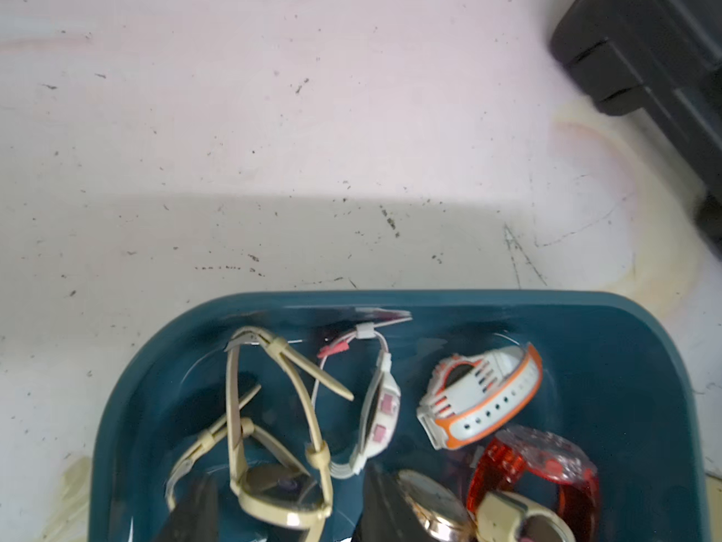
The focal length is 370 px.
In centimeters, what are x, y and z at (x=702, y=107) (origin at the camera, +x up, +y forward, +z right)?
(8.7, 25.9, 19.1)

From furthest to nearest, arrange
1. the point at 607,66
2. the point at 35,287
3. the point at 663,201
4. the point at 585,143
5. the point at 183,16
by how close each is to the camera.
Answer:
1. the point at 663,201
2. the point at 585,143
3. the point at 607,66
4. the point at 183,16
5. the point at 35,287

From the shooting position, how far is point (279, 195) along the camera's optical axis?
193mm

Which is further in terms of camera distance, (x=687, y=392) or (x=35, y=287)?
(x=687, y=392)

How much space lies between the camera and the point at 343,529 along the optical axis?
0.603ft

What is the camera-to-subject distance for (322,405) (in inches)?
7.32

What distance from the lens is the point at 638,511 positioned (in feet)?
0.68

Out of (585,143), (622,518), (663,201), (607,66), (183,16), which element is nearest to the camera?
(183,16)

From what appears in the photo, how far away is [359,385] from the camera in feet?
0.64

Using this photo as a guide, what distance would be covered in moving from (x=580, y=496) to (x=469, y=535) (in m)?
0.08

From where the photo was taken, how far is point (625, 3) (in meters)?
0.24

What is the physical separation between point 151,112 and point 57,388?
0.425ft

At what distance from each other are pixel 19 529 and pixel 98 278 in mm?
104

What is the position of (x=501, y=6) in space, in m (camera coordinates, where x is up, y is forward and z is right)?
(0.159, 0.269, 0.087)

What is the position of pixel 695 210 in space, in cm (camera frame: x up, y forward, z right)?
(3.9, 31.9, 23.2)

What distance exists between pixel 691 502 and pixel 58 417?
280 mm

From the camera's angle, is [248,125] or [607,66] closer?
[248,125]

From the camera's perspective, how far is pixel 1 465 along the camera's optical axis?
0.13 meters

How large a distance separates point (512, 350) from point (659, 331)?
0.06 metres

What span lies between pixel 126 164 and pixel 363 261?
0.13 meters

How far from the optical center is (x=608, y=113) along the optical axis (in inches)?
11.34

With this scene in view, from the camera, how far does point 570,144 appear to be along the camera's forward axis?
0.28 meters

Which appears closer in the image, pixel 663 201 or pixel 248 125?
pixel 248 125
